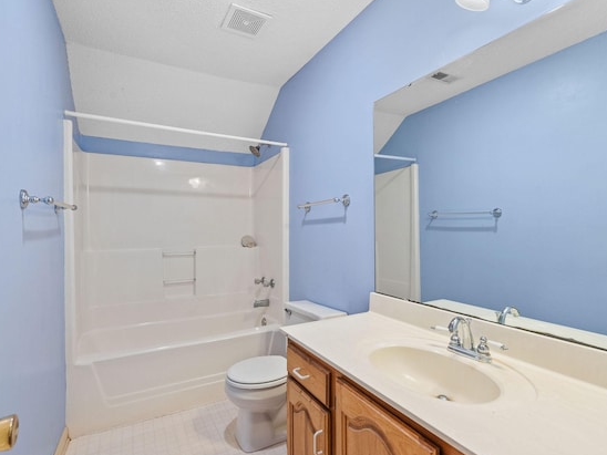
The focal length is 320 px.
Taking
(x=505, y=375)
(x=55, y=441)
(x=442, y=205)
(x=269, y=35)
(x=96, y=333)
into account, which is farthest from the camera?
(x=96, y=333)

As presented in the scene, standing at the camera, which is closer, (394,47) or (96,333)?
(394,47)

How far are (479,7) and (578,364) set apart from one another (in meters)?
1.25

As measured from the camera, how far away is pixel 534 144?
1.06 metres

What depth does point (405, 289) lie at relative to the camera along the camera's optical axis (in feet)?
5.03

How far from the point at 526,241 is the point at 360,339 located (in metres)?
0.70

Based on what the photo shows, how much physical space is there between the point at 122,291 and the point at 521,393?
9.21 ft

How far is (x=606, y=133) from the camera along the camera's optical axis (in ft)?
2.97

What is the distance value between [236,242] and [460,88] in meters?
2.51

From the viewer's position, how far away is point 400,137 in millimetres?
1558

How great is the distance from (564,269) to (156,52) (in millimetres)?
2596

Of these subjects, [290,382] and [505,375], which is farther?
[290,382]

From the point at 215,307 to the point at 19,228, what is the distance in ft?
6.57

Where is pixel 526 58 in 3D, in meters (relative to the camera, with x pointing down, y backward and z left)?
(-0.58, -1.08, -0.76)

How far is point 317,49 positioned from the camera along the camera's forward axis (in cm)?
216

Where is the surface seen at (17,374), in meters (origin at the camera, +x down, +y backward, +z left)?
(0.52, -1.11, 1.00)

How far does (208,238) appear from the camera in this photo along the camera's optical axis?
315 centimetres

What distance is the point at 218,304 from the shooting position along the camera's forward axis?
3036 mm

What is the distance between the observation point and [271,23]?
1.92m

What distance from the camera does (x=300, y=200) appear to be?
95.3 inches

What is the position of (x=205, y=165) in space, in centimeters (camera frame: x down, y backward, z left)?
(-61, -313, 97)

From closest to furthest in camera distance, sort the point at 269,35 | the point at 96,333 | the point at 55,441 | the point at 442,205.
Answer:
the point at 442,205 → the point at 55,441 → the point at 269,35 → the point at 96,333

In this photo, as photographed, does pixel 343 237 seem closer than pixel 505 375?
No
